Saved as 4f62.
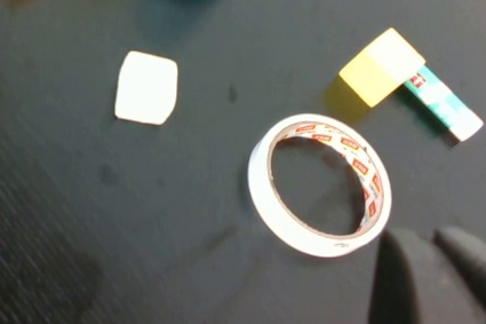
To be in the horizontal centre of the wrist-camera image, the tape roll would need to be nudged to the left.
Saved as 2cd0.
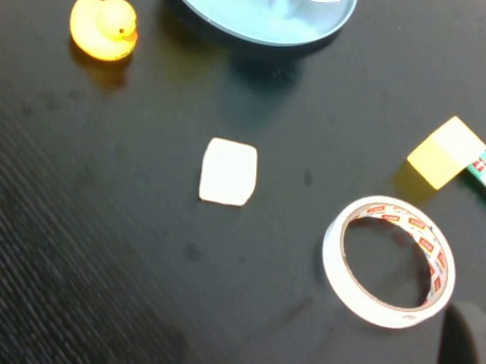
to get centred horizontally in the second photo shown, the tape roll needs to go left.
